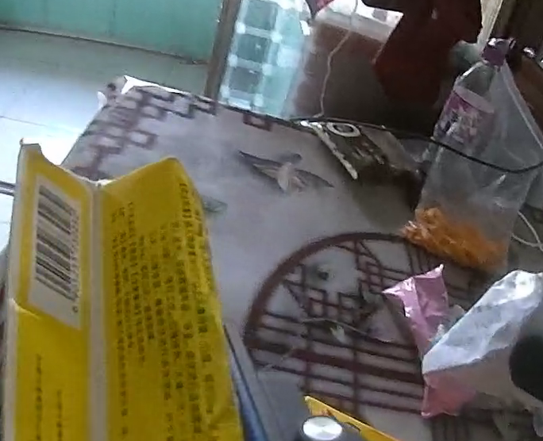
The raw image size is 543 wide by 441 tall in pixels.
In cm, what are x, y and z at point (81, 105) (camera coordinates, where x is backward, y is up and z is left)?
(-199.6, 51.8, 82.3)

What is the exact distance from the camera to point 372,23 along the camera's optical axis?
1.128m

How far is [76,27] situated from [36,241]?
2.808 metres

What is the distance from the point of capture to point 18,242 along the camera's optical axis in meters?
0.090

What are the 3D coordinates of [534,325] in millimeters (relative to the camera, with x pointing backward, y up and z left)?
(-157, -36, -99)

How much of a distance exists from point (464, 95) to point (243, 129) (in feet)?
1.051

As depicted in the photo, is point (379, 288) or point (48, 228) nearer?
point (48, 228)

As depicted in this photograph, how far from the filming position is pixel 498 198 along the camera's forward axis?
608mm

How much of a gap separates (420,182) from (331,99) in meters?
0.601

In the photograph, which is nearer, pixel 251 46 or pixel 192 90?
pixel 251 46

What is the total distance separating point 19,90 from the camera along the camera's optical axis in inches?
76.91

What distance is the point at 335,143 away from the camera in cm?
70.2

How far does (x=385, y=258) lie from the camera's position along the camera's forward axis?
0.585 metres

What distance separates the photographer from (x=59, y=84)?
6.800 ft

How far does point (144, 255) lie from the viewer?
0.352 ft

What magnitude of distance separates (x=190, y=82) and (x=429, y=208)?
6.629 ft

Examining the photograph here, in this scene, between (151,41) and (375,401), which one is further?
(151,41)

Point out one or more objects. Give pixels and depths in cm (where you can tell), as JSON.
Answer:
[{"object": "orange packet", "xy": [372, 432]}, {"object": "bottle", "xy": [471, 99], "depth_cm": 57.4}, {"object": "flattened yellow carton", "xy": [126, 393], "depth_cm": 9.1}]
